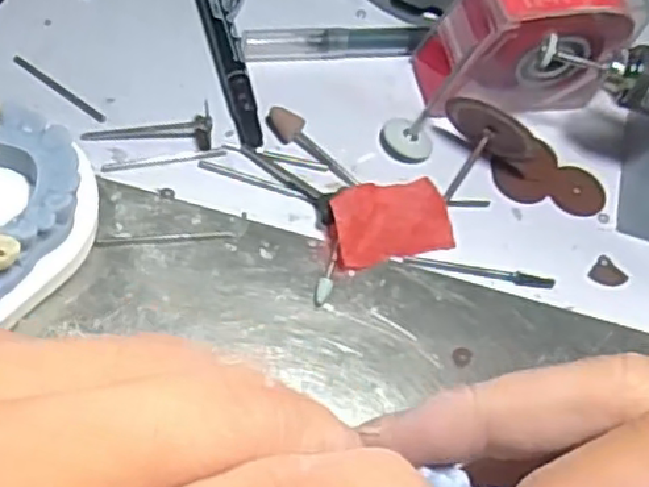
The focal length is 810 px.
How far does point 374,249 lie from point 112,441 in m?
0.174

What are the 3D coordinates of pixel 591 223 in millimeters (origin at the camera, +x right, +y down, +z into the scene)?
(93, -7, 301)

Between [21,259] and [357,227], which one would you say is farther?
[357,227]

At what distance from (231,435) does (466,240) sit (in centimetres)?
18.7

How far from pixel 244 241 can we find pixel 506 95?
0.121m

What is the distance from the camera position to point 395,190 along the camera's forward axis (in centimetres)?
27.6

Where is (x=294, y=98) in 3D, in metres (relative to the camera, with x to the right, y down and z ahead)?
(-0.012, -0.054, 0.301)

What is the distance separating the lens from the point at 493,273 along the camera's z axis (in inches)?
11.11

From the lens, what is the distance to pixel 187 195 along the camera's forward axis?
0.898 ft

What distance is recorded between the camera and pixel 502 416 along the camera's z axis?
0.554 ft

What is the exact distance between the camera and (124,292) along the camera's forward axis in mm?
249

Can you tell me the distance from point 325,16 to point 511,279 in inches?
5.01

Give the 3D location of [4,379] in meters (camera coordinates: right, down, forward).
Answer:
(-0.047, 0.020, 0.115)

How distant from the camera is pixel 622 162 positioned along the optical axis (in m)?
0.317

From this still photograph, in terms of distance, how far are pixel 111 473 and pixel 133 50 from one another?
0.753 ft

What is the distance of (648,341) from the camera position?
0.282m

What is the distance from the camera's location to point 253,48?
30.5 cm

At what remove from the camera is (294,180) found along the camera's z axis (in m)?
0.286

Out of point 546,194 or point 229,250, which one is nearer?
point 229,250

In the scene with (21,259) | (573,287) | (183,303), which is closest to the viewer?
(21,259)

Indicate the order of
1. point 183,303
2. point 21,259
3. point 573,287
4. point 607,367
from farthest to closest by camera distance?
1. point 573,287
2. point 183,303
3. point 21,259
4. point 607,367

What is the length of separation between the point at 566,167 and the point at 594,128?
25mm

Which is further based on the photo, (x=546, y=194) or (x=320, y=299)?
(x=546, y=194)
